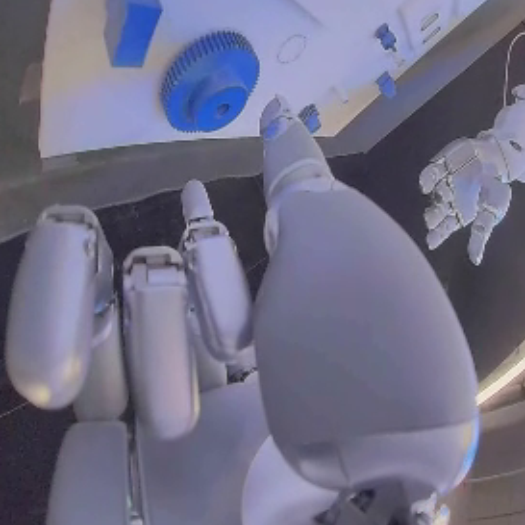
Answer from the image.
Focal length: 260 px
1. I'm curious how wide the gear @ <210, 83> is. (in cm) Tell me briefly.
The real width of the gear @ <210, 83> is roughly 5.7 cm.
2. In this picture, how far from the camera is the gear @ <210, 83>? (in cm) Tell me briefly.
In this image, the depth of the gear @ <210, 83> is roughly 12.4 cm.
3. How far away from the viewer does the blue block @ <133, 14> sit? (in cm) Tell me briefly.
The blue block @ <133, 14> has a depth from the camera of 6.3 cm.
